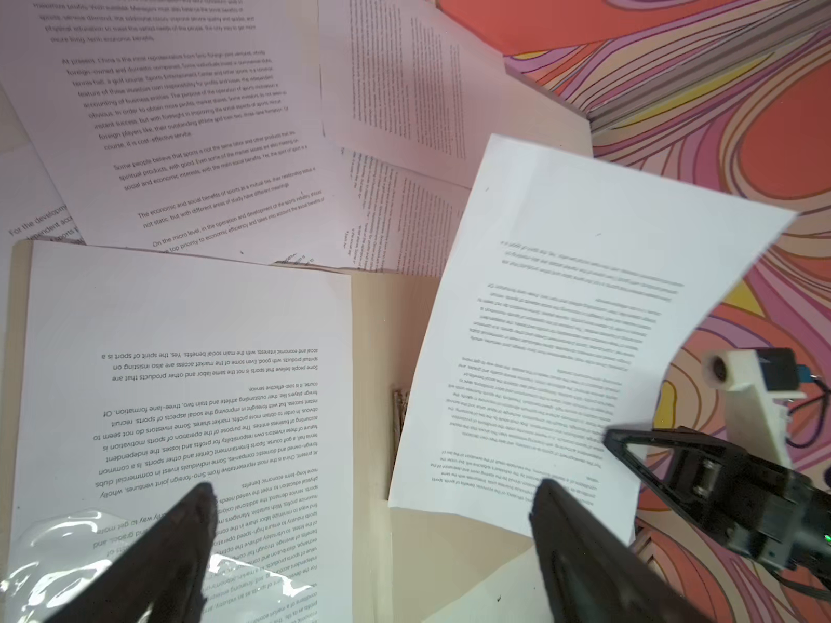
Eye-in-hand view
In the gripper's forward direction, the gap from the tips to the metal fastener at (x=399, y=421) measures eight inches.
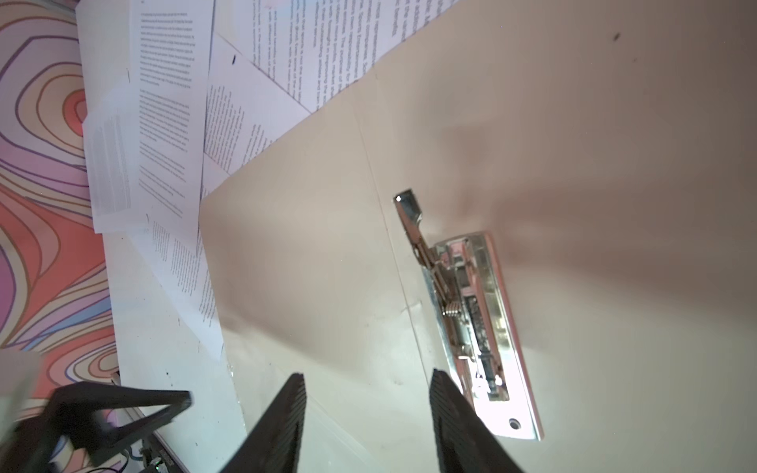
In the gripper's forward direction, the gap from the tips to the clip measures two inches.
